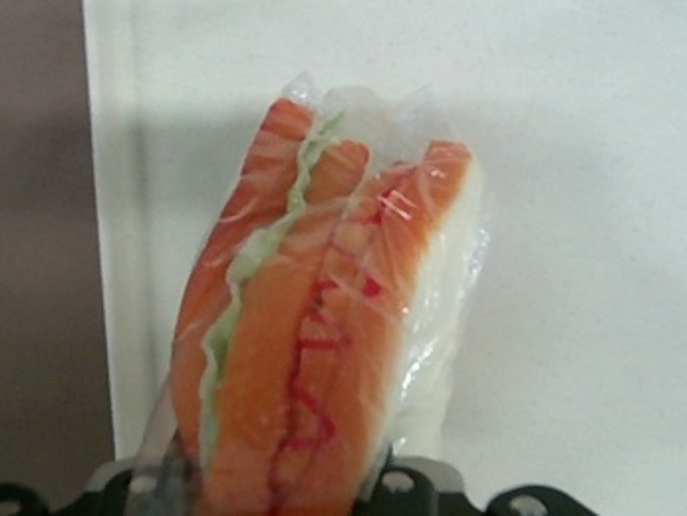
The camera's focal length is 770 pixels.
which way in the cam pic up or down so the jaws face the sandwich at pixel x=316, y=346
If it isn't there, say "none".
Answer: up
